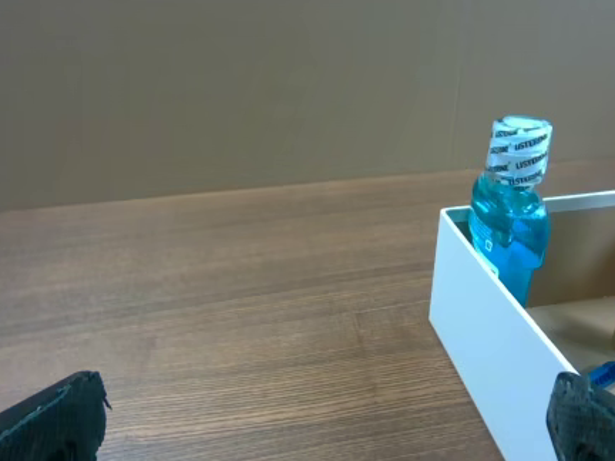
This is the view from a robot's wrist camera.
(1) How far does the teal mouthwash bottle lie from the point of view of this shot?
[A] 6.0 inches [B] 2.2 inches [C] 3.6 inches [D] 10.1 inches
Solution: [D] 10.1 inches
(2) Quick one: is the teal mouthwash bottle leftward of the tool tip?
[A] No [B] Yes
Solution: [A] No
